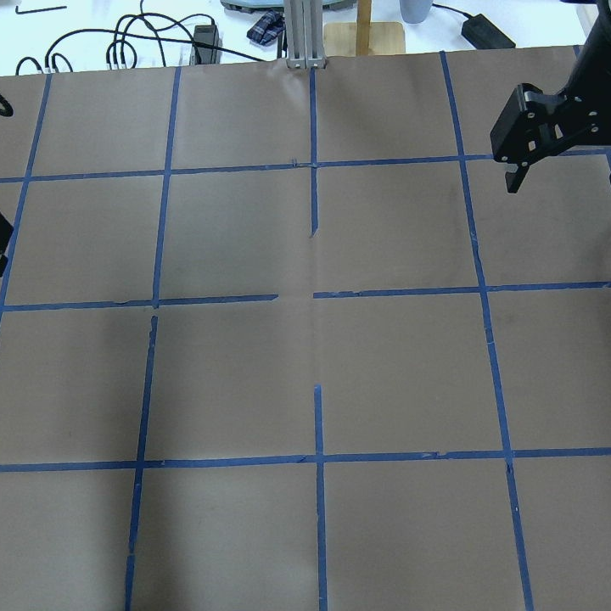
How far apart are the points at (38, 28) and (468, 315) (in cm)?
109.7
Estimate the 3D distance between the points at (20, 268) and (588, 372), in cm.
85.8
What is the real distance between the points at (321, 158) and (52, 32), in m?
0.710
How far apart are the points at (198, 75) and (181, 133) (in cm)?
13.6
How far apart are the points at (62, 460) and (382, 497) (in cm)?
43.1
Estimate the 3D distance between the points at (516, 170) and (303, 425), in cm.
44.9
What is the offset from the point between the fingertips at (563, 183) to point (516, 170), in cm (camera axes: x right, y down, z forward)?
-5.0, -0.6, -2.5
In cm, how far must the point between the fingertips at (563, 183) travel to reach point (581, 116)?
9.8
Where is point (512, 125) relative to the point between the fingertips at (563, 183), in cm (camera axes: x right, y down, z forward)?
-7.2, -2.8, -7.8
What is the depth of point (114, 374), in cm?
85.2
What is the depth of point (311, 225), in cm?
93.5
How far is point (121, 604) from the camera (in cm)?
72.3
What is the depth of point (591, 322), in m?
0.841
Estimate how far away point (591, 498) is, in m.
0.746
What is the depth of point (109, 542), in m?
0.754
